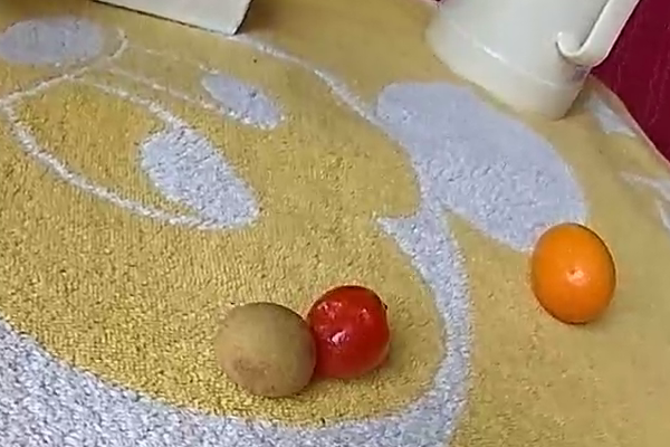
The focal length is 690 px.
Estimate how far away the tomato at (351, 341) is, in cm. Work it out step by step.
Actual span ≈ 2.8 cm
Opposite edges: (342, 286), (357, 376)
Span in the image = √((357 − 342)² + (376 − 286)²) = 91 px
Depth = focal length × actual span / span in the image = 690 × 2.8 / 91 = 21.2 cm
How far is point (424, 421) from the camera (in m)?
0.219
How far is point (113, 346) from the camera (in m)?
0.203
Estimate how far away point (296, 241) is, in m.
0.262
